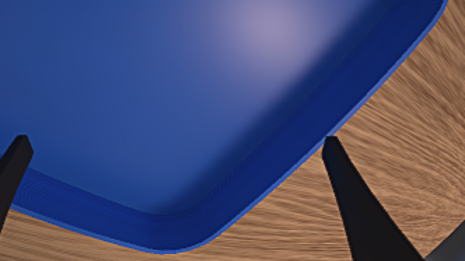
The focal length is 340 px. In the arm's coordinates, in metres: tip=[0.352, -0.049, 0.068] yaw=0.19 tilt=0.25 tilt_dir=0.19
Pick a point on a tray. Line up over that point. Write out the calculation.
Tray: pixel (160, 25)
Spot straight below the gripper: (141, 31)
Gap right in the image ≈ 0.011 m
Gap up in the image ≈ 0.002 m
Image right, in the arm's axes = (cos(yaw), sin(yaw)) = (cos(0.19), sin(0.19)) = (0.982, 0.189)
Image up, in the arm's axes = (-sin(yaw), cos(yaw)) = (-0.189, 0.982)
Move = gap right * image right + gap up * image up = 0.011 * (0.982, 0.189) + 0.002 * (-0.189, 0.982) = (0.010, 0.004) m
New position = tip + move = (0.352, -0.049) + (0.010, 0.004) = (0.362, -0.045) m
Distance to move = sqrt(0.010^2 + 0.004^2) = 0.011 m
Lined up already (within 0.02 m)? 0.011 < 0.02, so yes
